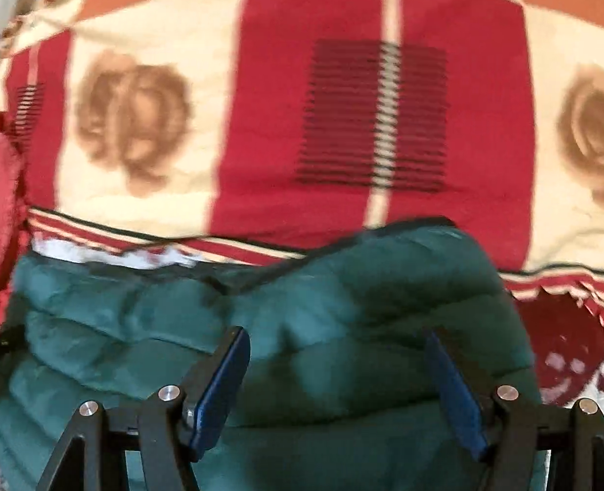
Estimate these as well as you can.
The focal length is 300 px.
<question>Please tell me the depth of the surface at (443, 36) as seen from the camera.</question>
<answer>7.4 inches</answer>
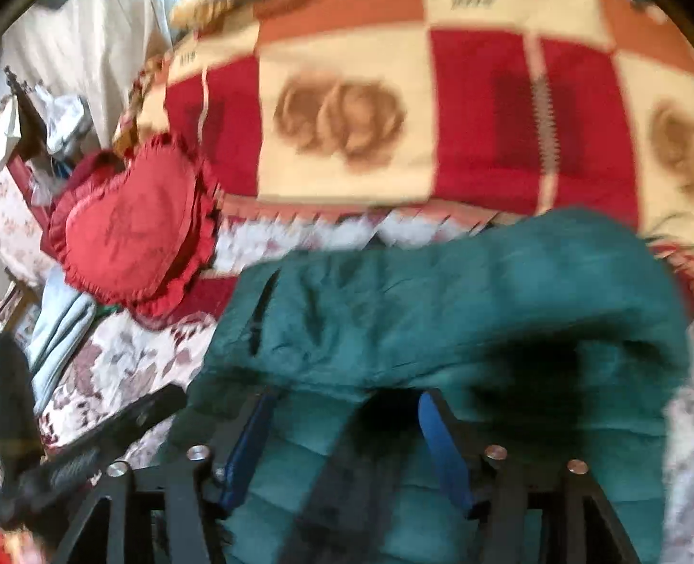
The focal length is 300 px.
<question>Please tell me the depth of the surface at (407, 114) as seen from the camera.</question>
<answer>12.7 inches</answer>
